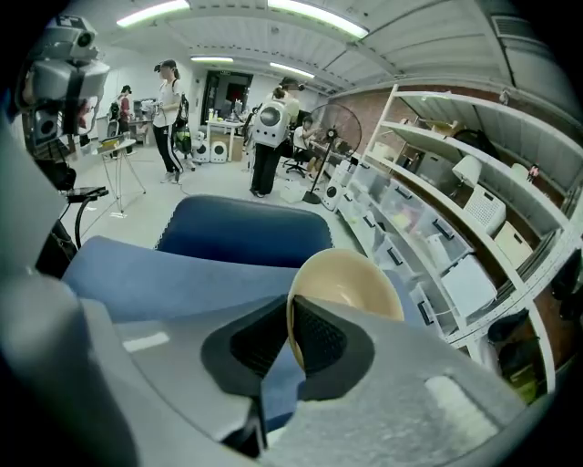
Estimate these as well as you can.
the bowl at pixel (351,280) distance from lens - 0.138 meters
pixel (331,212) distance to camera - 2.098 meters
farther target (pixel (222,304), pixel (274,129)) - Pixel (274,129)
